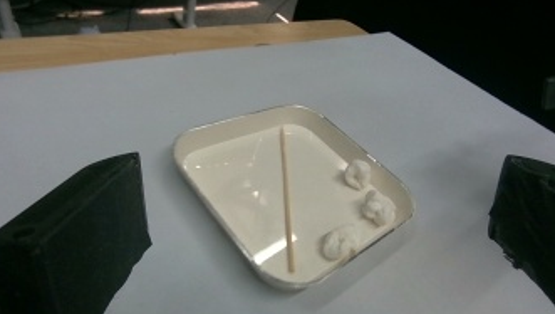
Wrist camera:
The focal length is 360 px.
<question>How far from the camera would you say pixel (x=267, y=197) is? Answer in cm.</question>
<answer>27.0 centimetres</answer>
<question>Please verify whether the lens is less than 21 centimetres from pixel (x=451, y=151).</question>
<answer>nope</answer>
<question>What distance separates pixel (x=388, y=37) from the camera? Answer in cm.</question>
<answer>60.7 centimetres</answer>
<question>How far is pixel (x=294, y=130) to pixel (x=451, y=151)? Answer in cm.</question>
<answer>17.9 centimetres</answer>
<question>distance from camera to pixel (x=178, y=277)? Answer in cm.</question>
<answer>20.9 centimetres</answer>
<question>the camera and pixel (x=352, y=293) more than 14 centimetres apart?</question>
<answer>yep</answer>
